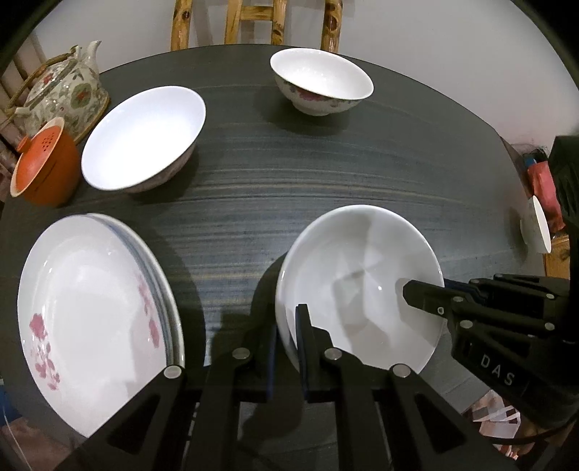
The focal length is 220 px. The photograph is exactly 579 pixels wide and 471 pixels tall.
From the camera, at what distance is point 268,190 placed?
0.179 m

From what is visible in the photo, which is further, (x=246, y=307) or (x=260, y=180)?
(x=260, y=180)

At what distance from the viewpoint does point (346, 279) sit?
14.9 cm

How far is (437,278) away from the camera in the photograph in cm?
11.8

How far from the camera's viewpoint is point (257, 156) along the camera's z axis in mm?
187

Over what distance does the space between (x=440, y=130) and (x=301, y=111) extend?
0.248 meters

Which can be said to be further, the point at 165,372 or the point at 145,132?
the point at 145,132

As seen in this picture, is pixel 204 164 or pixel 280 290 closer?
pixel 280 290

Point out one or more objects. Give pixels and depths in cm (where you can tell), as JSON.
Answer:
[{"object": "flowered bowl", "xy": [321, 82], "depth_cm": 20.1}, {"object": "plain white deep plate", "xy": [362, 275], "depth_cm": 14.9}, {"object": "flowered teapot", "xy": [61, 90]}, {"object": "orange lidded pot", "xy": [43, 163]}, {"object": "wooden chair", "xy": [257, 12]}, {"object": "dark round table", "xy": [325, 174], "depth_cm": 19.3}]

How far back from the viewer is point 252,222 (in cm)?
17.0

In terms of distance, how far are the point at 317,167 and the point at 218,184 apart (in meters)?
0.090

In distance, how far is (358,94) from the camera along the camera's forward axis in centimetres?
18.3

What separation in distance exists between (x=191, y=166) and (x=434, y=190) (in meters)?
0.264

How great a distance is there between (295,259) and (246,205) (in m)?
0.076

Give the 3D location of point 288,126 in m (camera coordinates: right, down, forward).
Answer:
(0.003, -0.124, 0.203)

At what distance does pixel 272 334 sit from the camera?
91 mm

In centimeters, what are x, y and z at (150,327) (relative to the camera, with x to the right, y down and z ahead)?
(-8.3, 4.8, 11.2)

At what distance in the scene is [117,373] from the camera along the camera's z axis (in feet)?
0.379
